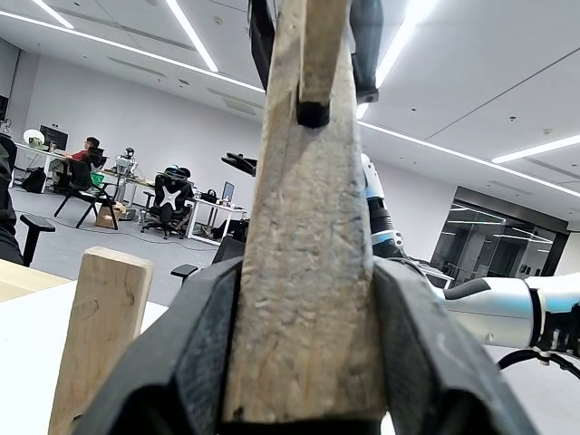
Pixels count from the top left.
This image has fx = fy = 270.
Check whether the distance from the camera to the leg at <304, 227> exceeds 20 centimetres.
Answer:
Nope
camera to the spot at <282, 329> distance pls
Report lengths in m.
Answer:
0.079 metres
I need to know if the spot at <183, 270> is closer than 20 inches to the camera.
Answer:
Nope
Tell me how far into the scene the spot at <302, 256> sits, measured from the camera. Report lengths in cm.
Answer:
8.6 centimetres
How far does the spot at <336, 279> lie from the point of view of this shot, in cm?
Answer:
8.4 centimetres
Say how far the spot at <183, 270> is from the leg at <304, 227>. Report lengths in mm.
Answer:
1136 millimetres
